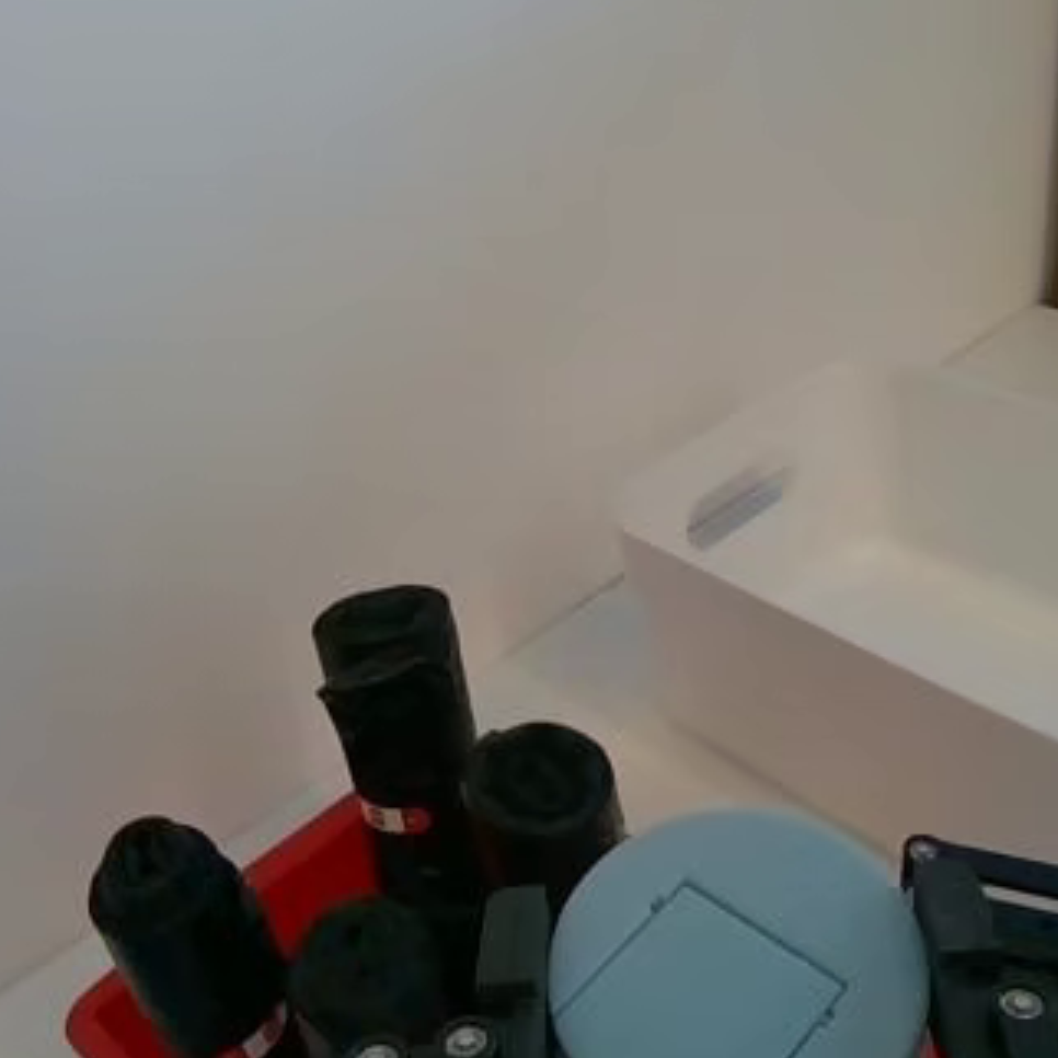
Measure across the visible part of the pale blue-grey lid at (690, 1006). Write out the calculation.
Physical span ≈ 4.8 cm
Opposite edges: (552, 1021), (928, 982)
Span in pixels = √((928 - 552)² + (1021 - 982)²) = 378 px
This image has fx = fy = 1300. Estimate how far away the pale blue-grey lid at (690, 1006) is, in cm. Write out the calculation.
Depth = focal length · physical span / span in pixels = 1300 · 4.8 / 378 = 16.5 cm
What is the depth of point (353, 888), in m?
0.505
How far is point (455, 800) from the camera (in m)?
0.447
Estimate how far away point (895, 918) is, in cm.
16.9
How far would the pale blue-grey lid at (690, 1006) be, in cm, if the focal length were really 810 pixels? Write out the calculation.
Depth = focal length · physical span / span in pixels = 810 · 4.8 / 378 = 10.3 cm
